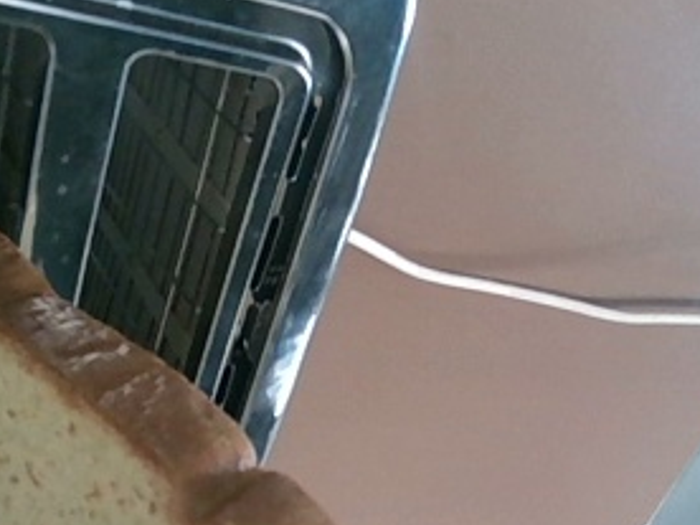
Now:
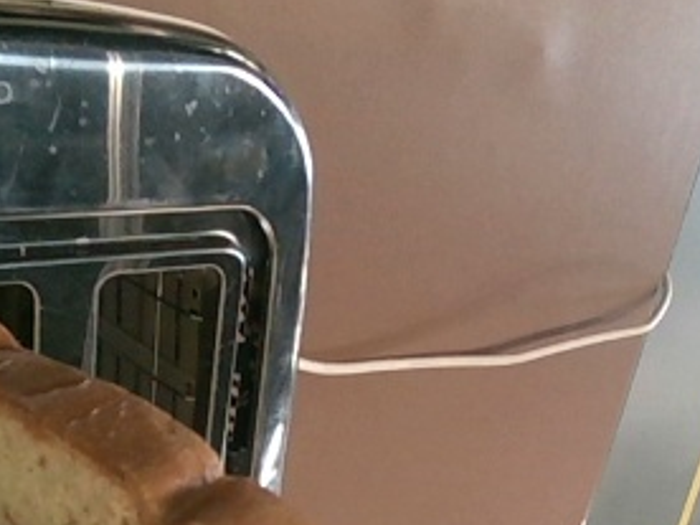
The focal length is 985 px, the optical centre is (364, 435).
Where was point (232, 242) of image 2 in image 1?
[303, 58]
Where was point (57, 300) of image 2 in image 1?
[77, 63]
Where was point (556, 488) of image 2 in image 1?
[635, 468]
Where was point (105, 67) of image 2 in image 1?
out of view
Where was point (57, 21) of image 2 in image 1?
out of view
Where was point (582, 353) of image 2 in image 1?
out of view
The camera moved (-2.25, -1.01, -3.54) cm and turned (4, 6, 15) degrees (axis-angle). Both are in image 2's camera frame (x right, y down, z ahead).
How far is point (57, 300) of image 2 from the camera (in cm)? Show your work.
Match in image 1: (77, 63)
Lens distortion: small
Corrected for the turn = (77, 63) rotated by (-4, -6, -15) degrees = (-111, 227)
Disparity in x = -111 - 57 = -168 px
Pixels from centre = -111 - 364 = -475 px
Depth = (focal length * move right - pixels from centre * move ahead) / disparity = (985 * (-2.25) - (-475) * (-3.54)) / (-168) = (-2216.25 - 1681.5) / (-168) = -3897.75 / (-168) = 23.2 cm
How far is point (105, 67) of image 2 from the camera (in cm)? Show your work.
Match in image 1: out of view, so can't triangulate
Estimated depth ≈ 21.5 cm
